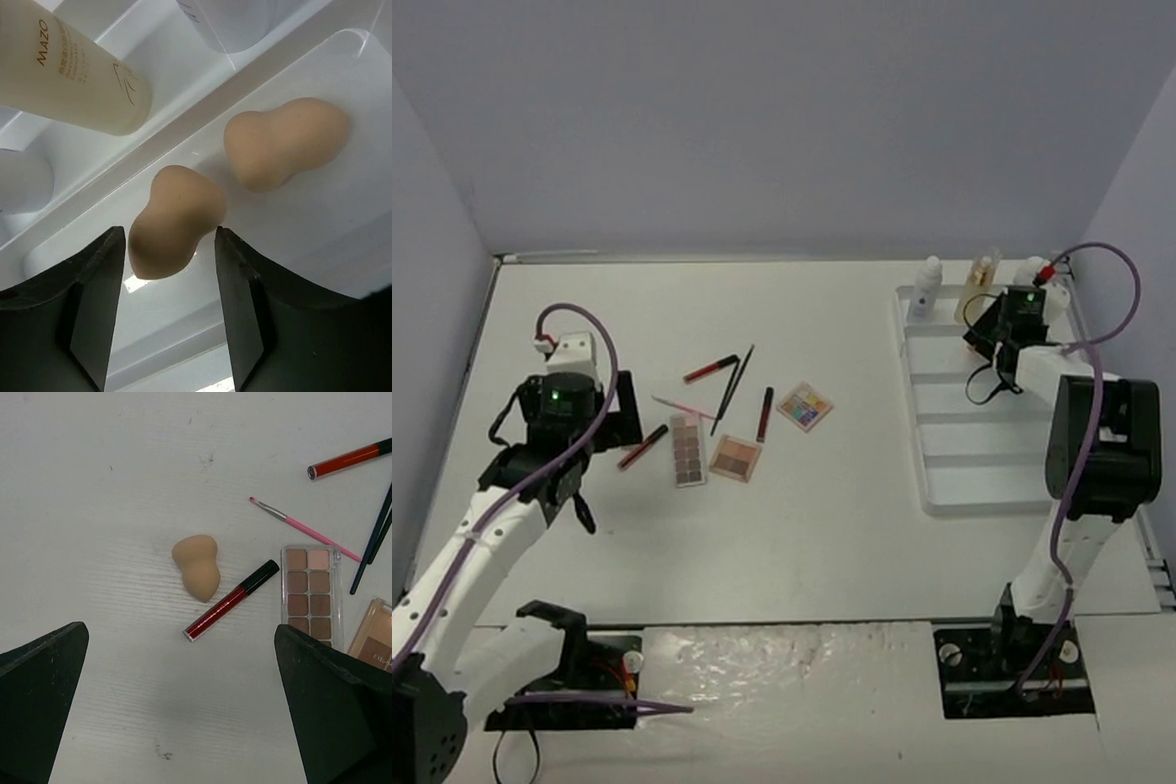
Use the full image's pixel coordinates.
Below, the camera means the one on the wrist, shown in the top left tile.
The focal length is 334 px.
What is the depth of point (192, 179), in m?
0.144
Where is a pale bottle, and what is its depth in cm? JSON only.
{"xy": [53, 67], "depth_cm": 12.4}
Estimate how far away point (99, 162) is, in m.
0.218
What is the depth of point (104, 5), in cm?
20.0
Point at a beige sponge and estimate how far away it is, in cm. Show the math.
Pixel: (176, 219)
Edges: (150, 280), (200, 174)
Size in pixels = sqrt((200 - 150)**2 + (280 - 174)**2) = 117 px
True size ~ 5.1 cm
Depth = focal length * true size / size in pixels = 334 * 5.1 / 117 = 14.6 cm
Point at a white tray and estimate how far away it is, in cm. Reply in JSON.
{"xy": [264, 67], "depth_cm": 16.0}
